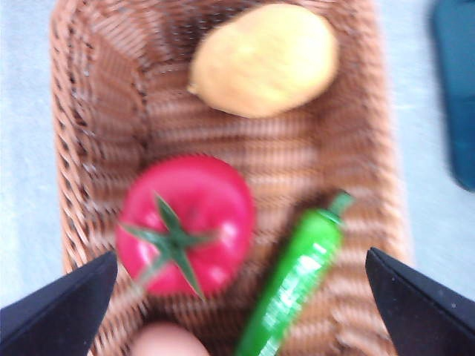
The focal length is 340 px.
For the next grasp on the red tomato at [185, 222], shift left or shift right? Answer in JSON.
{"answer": "left"}
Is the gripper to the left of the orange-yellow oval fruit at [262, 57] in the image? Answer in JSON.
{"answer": true}
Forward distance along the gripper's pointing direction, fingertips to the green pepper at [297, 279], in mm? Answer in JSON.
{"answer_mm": 75}
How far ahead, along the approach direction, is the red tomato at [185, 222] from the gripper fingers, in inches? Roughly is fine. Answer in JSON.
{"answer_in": 2}
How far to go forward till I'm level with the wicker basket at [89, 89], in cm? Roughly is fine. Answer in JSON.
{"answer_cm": 11}
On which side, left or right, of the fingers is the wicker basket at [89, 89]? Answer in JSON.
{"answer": "left"}
